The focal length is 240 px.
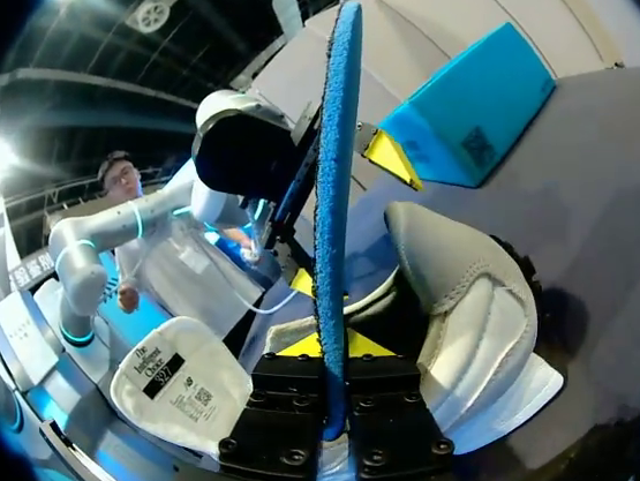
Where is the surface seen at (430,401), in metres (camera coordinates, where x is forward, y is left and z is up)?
(0.069, -0.040, -0.061)

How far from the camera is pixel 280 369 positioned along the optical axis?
0.07 meters

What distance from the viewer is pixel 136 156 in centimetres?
476.6

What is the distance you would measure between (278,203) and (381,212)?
359mm

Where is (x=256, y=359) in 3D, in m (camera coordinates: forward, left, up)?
(0.482, 0.144, -0.262)

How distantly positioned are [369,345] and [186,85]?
6.69 m

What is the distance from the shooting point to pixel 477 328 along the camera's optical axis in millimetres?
69

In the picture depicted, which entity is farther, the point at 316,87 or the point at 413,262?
the point at 316,87

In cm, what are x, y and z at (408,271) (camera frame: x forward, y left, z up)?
(8.4, -3.2, -1.1)

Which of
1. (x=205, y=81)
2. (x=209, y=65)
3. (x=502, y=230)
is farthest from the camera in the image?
(x=205, y=81)

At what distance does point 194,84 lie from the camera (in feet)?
15.07

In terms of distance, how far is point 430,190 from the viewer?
385 millimetres

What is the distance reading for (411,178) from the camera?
0.13 m

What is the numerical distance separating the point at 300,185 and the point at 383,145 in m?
0.08

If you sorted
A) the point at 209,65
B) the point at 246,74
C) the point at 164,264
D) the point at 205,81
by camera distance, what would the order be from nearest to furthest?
the point at 164,264
the point at 209,65
the point at 205,81
the point at 246,74

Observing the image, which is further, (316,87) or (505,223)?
(316,87)

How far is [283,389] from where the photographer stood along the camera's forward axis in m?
0.07

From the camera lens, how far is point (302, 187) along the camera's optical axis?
0.20 m

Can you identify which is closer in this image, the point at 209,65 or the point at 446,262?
the point at 446,262

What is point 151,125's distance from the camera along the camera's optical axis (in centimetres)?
446.0

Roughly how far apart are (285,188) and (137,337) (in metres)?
2.59

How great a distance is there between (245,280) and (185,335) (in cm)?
95.5

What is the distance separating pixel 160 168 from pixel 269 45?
4.60 meters
